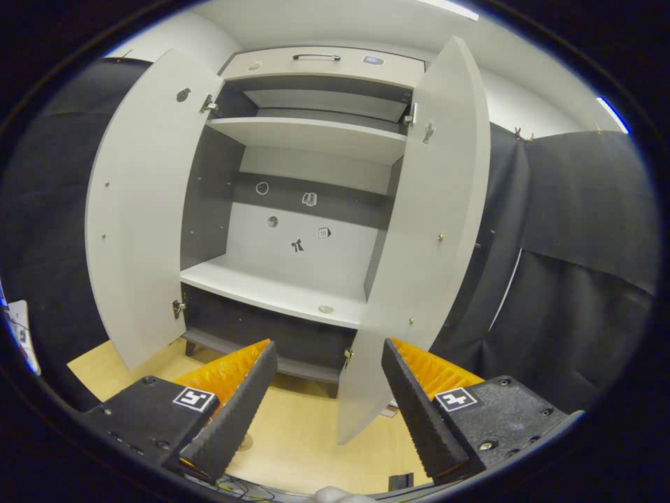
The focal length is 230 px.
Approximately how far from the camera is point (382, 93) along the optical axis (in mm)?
417

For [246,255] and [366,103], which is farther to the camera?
[246,255]

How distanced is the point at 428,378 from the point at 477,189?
0.538 ft

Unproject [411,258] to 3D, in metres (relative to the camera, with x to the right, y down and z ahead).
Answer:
(0.102, 0.010, 0.285)

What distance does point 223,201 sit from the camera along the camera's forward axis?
0.63m

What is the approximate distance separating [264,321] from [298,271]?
8.78 inches

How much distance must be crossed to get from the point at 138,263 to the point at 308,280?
1.686 feet

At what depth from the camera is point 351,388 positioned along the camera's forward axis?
0.42 m

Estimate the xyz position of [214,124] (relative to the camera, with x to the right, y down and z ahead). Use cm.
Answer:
(-28.8, -35.5, 40.3)

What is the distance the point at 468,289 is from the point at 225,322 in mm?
1048

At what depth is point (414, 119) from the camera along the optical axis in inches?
13.61

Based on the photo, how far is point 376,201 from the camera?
68.0 centimetres

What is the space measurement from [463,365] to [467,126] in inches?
53.84

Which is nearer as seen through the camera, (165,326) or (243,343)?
(165,326)

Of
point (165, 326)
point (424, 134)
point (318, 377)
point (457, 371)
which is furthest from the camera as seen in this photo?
point (318, 377)

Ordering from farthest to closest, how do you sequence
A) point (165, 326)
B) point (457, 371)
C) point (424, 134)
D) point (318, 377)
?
point (318, 377) > point (165, 326) > point (424, 134) > point (457, 371)

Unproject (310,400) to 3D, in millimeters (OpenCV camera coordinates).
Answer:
(-66, 489, 510)

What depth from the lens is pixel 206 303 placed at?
0.63 m

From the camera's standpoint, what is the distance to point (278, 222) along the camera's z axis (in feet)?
2.35

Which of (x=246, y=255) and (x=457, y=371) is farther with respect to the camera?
(x=246, y=255)

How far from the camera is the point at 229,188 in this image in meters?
0.64

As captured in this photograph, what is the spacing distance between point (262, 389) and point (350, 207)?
0.65 meters

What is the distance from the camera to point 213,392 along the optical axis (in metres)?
0.07
